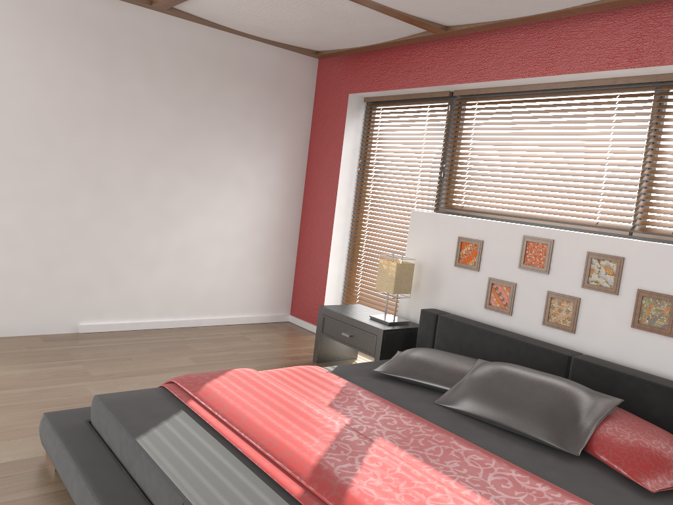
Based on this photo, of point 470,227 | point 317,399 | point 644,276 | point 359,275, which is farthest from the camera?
point 359,275

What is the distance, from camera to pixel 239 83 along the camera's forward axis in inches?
191

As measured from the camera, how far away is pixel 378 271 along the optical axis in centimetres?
402

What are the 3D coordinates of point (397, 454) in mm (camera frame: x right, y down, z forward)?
(227, 743, 2149)

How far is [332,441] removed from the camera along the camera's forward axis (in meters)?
2.13

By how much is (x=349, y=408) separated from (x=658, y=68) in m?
2.37

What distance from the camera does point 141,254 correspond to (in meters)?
4.56

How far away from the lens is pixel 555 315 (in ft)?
10.8

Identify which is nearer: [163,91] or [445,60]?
[445,60]

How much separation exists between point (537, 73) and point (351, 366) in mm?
2089

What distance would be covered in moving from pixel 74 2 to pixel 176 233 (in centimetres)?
178

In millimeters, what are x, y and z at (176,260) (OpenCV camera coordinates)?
(-1304, 67, 4750)

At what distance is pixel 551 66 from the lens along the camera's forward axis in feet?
11.4

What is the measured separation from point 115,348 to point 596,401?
3.10 metres

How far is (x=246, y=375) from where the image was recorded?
2.74 meters

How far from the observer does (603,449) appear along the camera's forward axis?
2326mm

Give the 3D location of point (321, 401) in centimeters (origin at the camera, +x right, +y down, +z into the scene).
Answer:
(-7, 66, 259)

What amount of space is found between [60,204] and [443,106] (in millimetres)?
2873

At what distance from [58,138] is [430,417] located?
3.17 metres

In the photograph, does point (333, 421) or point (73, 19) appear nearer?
point (333, 421)

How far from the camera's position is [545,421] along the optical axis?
2.45 metres

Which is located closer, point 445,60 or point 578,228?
point 578,228

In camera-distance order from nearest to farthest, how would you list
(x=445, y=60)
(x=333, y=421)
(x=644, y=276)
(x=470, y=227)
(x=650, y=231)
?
(x=333, y=421), (x=644, y=276), (x=650, y=231), (x=470, y=227), (x=445, y=60)
